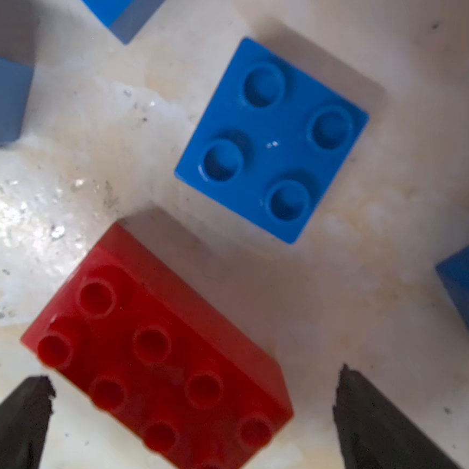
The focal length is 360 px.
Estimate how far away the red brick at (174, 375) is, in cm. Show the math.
True size ≈ 5.8 cm
Opposite edges: (67, 280), (259, 450)
Size in the image = √((259 − 67)² + (450 − 280)²) = 256 px
Depth = focal length × true size / size in the image = 360 × 5.8 / 256 = 8.2 cm
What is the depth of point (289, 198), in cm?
7.9
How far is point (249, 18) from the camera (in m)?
0.094
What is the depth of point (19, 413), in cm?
8.4
